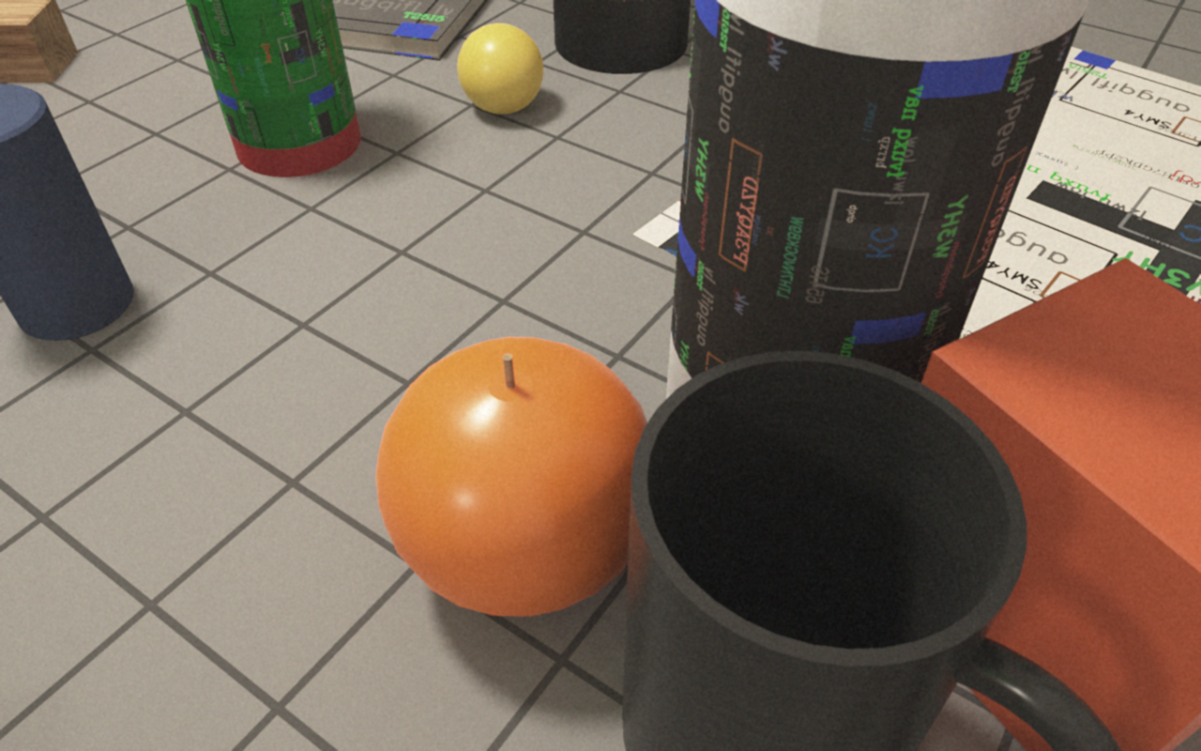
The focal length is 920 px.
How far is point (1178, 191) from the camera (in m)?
0.421
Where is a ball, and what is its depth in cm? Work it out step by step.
Position in the image: (500, 68)
Edges: (500, 23), (500, 114)
Size in pixels = 114 - 23 = 91 px
Physical size ≈ 4.2 cm
Depth = focal length · physical size / size in pixels = 920 · 4.2 / 91 = 42.5 cm
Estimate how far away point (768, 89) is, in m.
0.201
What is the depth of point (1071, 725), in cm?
15.6
